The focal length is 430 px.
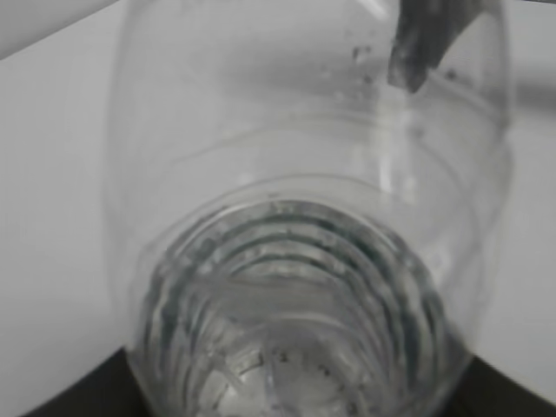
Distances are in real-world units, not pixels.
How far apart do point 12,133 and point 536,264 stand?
30.0cm

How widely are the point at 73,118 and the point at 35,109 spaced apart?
29 millimetres

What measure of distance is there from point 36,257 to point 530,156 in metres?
0.279

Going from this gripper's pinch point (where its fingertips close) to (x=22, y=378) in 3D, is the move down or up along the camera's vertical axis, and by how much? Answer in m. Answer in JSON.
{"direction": "down", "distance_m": 0.035}

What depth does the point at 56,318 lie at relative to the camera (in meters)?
0.174

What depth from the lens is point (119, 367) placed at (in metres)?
0.081

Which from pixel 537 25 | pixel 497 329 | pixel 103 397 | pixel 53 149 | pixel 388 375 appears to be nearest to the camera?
pixel 103 397

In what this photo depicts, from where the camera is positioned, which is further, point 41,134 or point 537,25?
point 537,25

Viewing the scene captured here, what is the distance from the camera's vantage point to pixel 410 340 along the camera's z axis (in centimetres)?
9.0

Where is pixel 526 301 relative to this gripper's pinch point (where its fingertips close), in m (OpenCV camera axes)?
(0.104, 0.014, 0.065)

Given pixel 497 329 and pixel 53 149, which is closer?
pixel 497 329

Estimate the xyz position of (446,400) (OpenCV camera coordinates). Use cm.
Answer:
(2.8, 3.4, 7.1)

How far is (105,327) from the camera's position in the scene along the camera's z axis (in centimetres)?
17.2

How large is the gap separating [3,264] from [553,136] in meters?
0.322

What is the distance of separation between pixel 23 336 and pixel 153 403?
123mm

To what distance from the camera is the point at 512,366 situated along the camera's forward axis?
0.162m

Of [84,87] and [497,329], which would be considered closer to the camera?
[497,329]

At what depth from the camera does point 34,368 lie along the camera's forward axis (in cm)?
16.0

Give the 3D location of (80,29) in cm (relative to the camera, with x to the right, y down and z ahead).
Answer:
(-17.8, -14.8, 38.8)

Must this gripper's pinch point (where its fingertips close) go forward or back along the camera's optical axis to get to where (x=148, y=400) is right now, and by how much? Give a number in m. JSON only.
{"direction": "back", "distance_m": 0.048}

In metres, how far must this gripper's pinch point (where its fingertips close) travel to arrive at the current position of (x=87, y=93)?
0.256

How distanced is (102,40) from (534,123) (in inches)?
13.71

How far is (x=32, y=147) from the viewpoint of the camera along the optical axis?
0.257 metres

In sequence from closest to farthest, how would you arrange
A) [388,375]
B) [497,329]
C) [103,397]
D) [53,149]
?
1. [103,397]
2. [388,375]
3. [497,329]
4. [53,149]

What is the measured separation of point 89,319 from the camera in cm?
17.4

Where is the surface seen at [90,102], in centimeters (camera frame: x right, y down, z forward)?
(-13.0, -6.4, 30.0)

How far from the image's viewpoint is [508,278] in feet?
0.638
